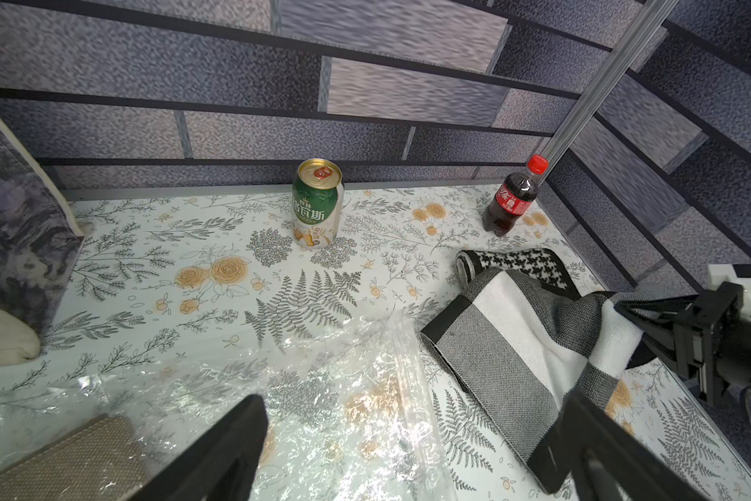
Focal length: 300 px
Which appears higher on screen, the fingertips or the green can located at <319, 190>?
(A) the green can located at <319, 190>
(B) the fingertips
A
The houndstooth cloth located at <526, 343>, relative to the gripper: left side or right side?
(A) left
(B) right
B
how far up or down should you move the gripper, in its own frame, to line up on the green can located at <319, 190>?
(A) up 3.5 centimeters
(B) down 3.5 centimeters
B
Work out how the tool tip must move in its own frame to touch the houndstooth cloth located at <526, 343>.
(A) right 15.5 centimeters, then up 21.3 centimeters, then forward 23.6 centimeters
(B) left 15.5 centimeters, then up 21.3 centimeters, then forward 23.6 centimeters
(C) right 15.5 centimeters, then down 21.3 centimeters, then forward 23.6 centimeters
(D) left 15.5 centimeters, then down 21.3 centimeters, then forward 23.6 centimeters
C
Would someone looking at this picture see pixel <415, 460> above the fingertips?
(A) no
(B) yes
A
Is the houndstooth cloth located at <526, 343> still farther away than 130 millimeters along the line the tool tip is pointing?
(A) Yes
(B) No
A
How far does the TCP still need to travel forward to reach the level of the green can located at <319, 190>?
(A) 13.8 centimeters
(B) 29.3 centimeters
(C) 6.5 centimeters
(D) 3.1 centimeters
B
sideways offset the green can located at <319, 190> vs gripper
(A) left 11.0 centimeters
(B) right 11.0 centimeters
A
